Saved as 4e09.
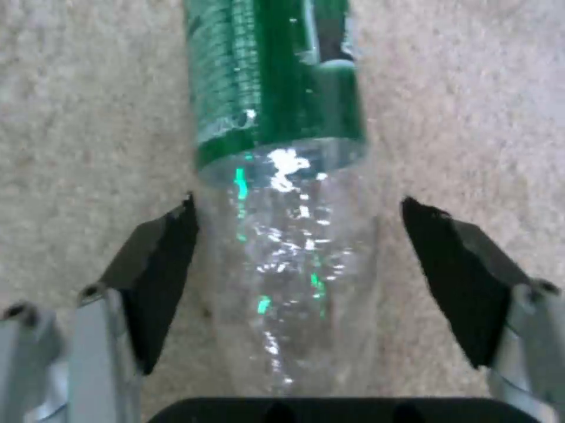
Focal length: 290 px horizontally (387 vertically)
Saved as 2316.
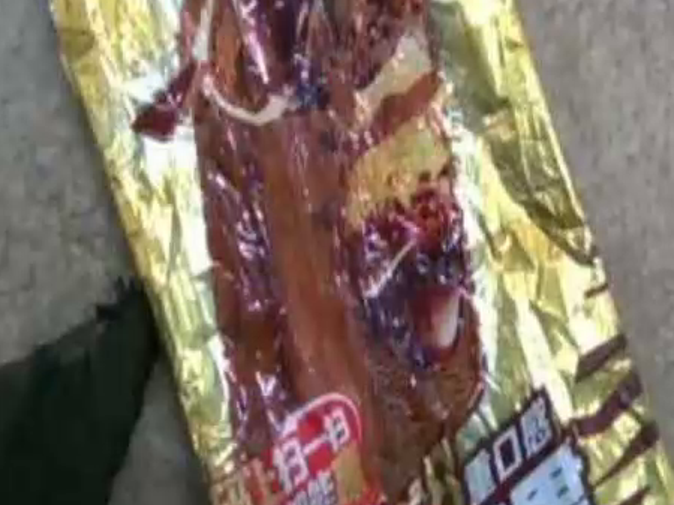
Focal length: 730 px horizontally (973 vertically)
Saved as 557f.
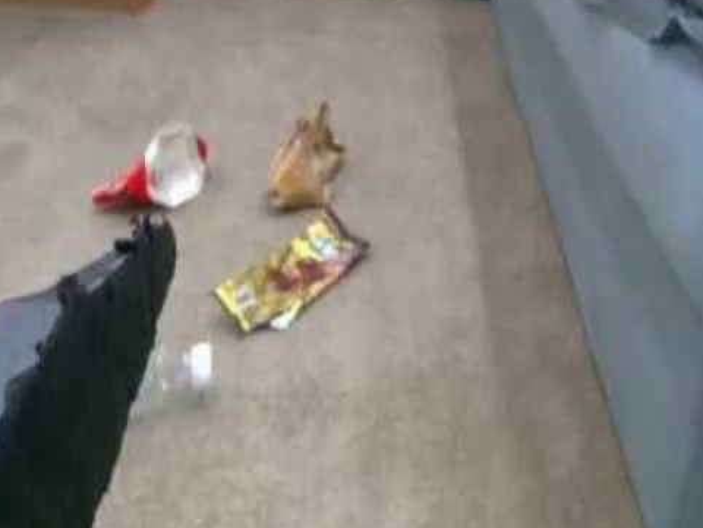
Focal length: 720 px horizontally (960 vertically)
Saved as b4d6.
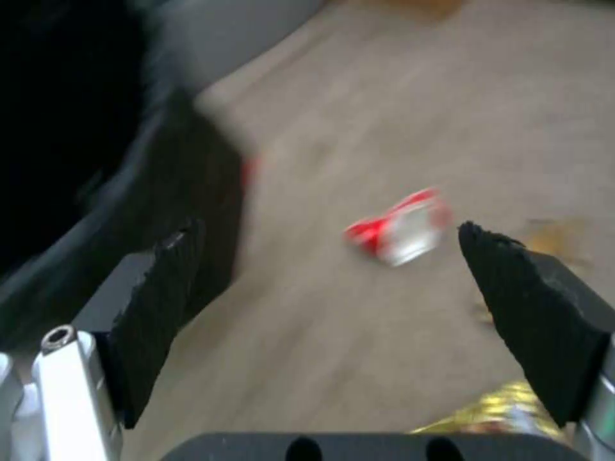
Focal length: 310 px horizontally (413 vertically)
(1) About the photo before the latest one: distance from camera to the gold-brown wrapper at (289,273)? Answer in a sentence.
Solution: Relative to the camera, the gold-brown wrapper at (289,273) sits at a depth of 862 mm.
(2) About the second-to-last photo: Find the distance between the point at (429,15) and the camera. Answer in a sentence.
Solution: In camera coordinates, the point at (429,15) has a depth of 1709 mm.
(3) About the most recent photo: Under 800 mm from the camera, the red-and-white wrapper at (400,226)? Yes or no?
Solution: yes
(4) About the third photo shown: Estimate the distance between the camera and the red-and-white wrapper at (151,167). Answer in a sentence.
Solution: The estimated depth of the red-and-white wrapper at (151,167) from the camera is 966 mm.
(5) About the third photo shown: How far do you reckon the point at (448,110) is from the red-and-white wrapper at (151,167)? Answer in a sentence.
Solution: In the real scene, the point at (448,110) and the red-and-white wrapper at (151,167) are separated by 561 mm, point to point.
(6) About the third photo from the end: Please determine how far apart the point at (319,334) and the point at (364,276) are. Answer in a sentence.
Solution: The point at (364,276) lies at a distance from the point at (319,334) of about 10 mm.
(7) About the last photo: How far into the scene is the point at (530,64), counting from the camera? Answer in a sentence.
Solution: The camera sees the point at (530,64) at a depth of 803 mm.
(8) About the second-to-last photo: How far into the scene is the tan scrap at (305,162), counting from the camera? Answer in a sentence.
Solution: From the lens, the tan scrap at (305,162) is about 1027 mm away.
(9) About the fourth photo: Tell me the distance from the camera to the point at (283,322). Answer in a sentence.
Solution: The camera's distance to the point at (283,322) comes out to 492 mm.
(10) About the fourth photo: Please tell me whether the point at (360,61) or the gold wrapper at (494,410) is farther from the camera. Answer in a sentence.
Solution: Of the point at (360,61) and the gold wrapper at (494,410), the more distant from the viewpoint is the point at (360,61).
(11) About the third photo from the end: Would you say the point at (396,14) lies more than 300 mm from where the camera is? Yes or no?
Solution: no
